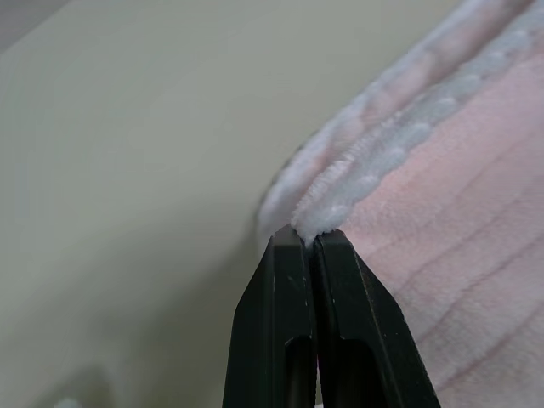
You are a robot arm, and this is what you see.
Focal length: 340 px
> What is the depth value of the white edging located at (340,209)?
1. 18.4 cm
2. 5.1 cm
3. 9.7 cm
3
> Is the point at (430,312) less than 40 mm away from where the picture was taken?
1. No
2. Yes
1
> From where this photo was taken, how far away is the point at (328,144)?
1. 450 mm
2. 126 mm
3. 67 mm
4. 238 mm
2
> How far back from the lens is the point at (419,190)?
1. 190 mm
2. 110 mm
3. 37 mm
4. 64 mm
2
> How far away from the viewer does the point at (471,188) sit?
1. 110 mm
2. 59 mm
1
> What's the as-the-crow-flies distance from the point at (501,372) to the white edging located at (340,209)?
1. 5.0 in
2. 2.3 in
2
